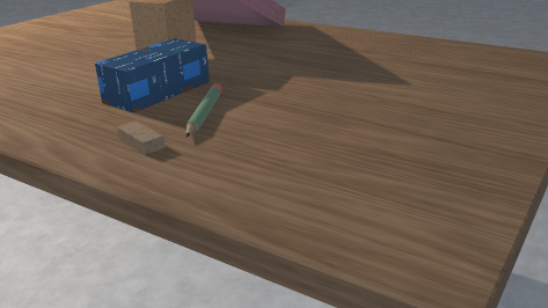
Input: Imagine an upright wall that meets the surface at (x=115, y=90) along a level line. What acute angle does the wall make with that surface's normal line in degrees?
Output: 90 degrees
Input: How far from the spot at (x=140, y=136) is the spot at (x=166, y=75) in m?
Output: 0.140 m
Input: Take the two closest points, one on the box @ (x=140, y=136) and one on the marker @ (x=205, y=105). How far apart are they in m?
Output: 0.023 m
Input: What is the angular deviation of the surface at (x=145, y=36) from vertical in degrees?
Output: 0 degrees
